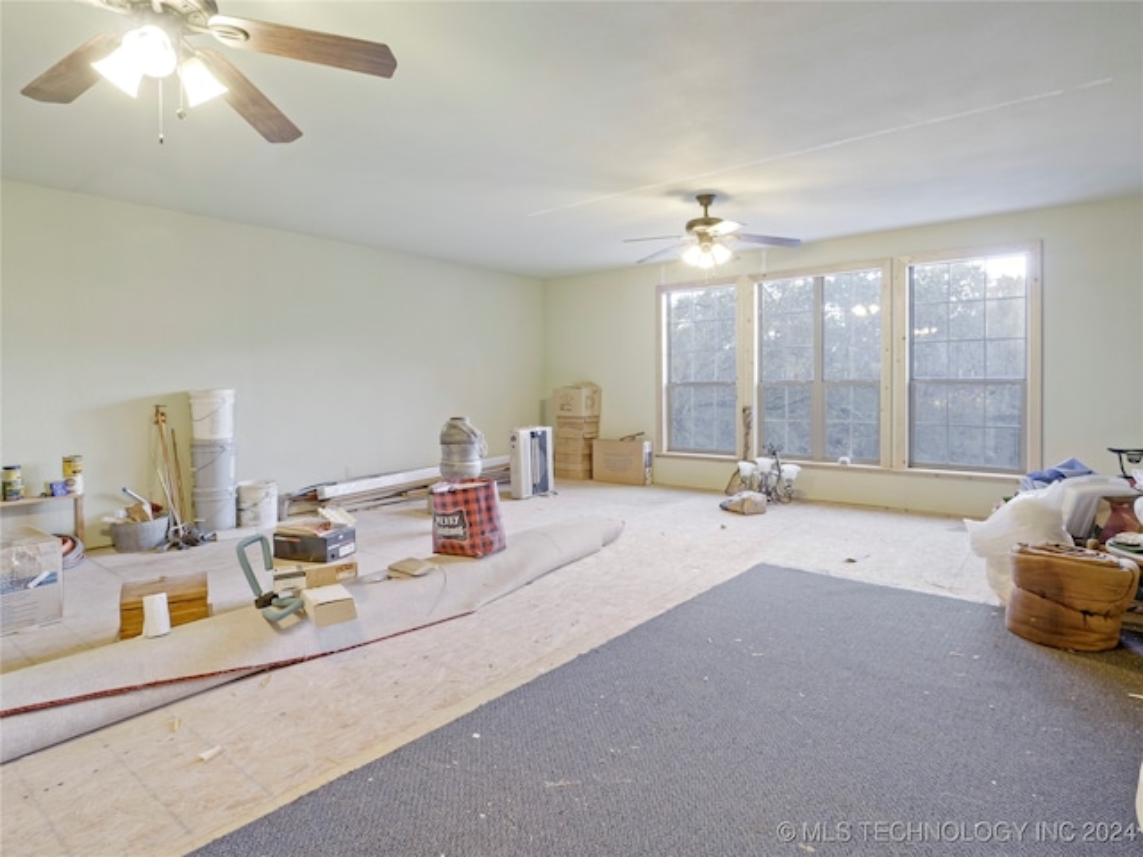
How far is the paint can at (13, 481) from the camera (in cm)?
429.7
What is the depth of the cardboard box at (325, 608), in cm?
287.9
